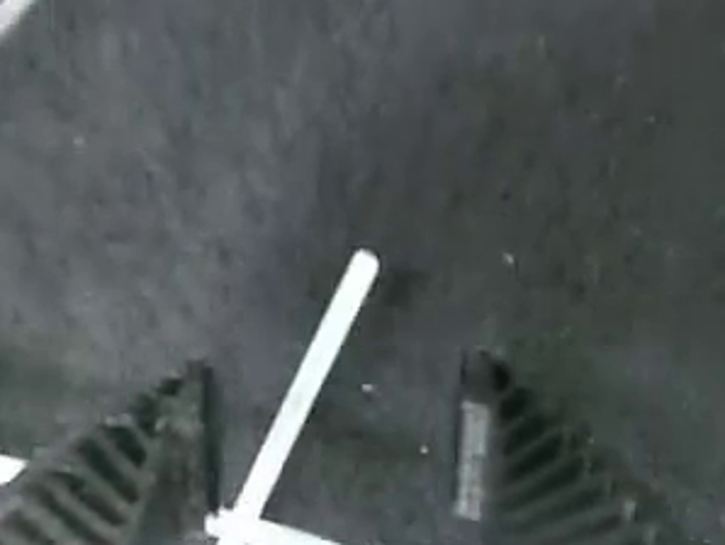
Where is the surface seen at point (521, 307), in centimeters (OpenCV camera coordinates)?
(2.0, 0.5, 14.3)

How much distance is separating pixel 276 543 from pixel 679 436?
0.181 feet

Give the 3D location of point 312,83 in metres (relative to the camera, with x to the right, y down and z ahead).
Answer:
(-0.006, -0.024, 0.138)

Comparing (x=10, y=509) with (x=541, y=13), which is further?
(x=541, y=13)

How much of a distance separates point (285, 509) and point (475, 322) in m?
0.04

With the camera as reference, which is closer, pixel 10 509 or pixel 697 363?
pixel 10 509

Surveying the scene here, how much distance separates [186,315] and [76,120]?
0.095 feet

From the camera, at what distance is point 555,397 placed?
147mm

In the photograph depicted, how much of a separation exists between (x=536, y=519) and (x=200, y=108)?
0.217ft

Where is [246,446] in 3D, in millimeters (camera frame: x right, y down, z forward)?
(-16, 24, 150)

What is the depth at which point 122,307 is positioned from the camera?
145 millimetres

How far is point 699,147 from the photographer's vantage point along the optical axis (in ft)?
0.45

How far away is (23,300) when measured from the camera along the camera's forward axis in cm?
14.6

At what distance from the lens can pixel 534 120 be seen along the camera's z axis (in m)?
0.14

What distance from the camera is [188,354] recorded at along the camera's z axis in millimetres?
146

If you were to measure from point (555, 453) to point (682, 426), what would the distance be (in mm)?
39

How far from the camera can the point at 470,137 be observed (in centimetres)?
13.8

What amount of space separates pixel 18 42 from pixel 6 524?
6.4 centimetres

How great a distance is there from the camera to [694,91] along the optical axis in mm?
137

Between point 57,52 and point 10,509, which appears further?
point 57,52

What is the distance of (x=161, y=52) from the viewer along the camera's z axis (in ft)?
0.45
